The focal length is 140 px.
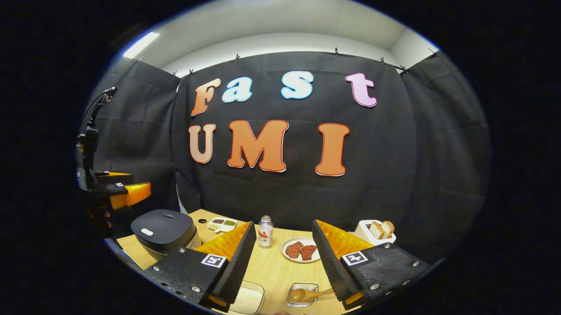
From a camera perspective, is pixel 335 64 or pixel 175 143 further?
pixel 175 143

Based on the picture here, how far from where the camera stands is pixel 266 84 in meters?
0.759

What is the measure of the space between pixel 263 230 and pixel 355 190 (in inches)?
20.91

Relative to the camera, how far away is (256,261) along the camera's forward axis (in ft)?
1.381

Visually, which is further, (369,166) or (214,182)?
(214,182)

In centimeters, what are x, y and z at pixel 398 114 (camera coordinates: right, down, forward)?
(73.1, -32.6, 61.8)

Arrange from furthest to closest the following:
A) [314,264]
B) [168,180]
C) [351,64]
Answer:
1. [168,180]
2. [351,64]
3. [314,264]

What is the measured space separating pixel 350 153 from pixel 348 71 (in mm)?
615

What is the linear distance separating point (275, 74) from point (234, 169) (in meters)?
0.735

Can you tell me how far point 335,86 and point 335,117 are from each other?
0.777 ft

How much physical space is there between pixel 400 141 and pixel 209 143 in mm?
1206

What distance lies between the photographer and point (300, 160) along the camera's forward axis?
748 millimetres

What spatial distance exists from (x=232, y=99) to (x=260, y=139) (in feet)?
1.226

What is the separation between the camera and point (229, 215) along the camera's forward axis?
86.5cm

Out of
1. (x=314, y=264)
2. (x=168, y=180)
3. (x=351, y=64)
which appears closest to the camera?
(x=314, y=264)

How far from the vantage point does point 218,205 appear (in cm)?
87.5

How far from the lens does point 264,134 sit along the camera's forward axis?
77.1 cm

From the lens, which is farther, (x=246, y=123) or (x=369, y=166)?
(x=246, y=123)

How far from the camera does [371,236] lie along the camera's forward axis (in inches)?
14.48

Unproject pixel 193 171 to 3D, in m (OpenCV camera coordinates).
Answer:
(-0.667, 0.097, 0.917)

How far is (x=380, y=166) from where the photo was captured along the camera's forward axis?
0.655 meters

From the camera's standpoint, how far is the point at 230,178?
32.91 inches

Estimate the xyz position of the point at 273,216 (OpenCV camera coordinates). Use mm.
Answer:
(-54, 389, 794)
